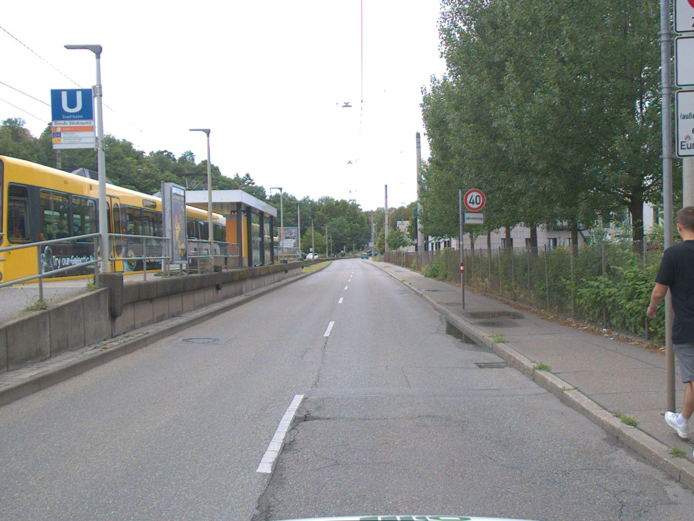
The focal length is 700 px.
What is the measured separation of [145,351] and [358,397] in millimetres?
5244

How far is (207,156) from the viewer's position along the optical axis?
21.3 meters

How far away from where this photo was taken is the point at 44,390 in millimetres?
8403

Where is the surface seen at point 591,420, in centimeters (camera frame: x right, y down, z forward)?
(238, 148, 671)

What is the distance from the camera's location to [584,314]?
1498cm

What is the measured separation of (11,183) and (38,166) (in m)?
1.35

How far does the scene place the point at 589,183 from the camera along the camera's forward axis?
15.5m

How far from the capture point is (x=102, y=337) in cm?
1189

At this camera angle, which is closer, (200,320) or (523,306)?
(200,320)

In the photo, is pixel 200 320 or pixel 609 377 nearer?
pixel 609 377

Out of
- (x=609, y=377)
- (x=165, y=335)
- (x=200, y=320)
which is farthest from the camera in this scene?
(x=200, y=320)

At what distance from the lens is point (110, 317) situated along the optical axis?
40.4 ft

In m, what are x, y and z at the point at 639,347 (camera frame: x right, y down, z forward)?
(4.45, 1.27, 10.48)

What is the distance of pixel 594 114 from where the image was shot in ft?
52.7

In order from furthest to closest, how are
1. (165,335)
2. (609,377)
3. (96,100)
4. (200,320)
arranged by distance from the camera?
(200,320) → (165,335) → (96,100) → (609,377)

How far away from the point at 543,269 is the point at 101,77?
11.3m

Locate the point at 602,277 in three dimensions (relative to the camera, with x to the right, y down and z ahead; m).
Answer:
(4.60, 0.29, 12.42)

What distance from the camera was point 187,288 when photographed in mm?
17288

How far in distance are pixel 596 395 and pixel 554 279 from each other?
31.3 ft

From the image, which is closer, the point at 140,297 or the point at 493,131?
the point at 140,297

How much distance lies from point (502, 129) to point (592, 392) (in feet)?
29.0

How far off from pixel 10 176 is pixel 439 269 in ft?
92.8

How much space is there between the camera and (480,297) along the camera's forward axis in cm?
2386
